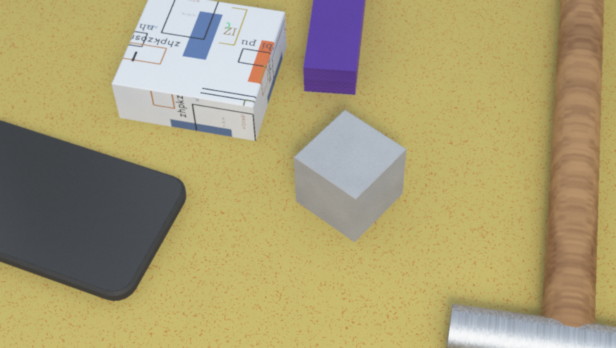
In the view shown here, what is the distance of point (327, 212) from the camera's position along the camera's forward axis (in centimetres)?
57.4

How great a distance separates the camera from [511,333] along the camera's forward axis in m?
0.514

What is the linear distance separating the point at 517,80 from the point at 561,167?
82 millimetres

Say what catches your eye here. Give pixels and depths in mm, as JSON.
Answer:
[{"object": "cube", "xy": [349, 175], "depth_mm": 552}]

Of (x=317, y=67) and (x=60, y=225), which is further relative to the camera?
(x=317, y=67)

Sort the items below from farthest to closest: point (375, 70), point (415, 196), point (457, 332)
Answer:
1. point (375, 70)
2. point (415, 196)
3. point (457, 332)

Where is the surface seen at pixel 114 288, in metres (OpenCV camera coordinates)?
(-0.095, 0.056, 0.553)

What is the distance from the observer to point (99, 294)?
0.555 m

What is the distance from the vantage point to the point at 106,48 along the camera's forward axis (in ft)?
2.159

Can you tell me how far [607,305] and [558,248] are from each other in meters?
0.039

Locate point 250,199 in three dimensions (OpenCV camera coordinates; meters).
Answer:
(-0.030, 0.013, 0.593)

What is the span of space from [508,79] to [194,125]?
0.180 m

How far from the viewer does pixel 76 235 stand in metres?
0.571

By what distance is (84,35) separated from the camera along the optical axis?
66.5cm

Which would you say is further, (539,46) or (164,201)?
(539,46)

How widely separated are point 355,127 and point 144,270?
12.8cm

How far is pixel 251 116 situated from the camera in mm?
598

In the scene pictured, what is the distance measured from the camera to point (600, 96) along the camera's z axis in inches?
23.82
